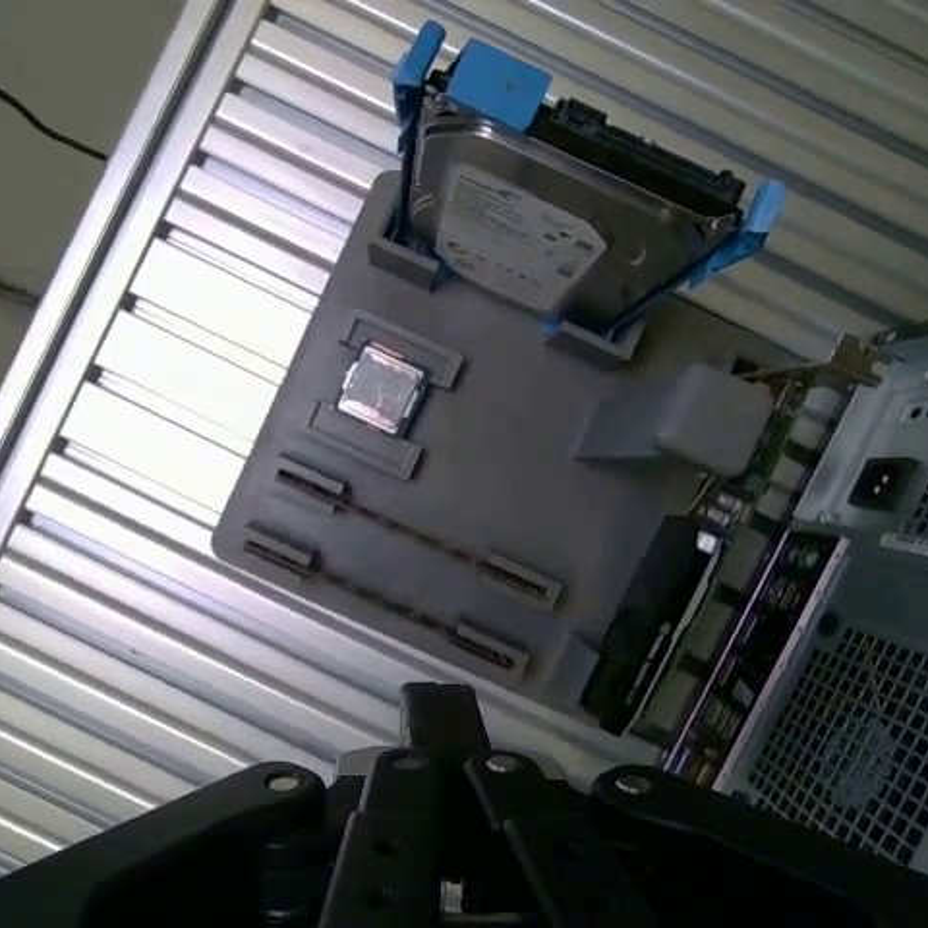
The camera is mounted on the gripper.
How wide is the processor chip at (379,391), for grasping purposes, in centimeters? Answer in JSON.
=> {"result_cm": 4}
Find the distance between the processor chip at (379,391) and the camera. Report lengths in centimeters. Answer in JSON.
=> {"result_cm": 36}
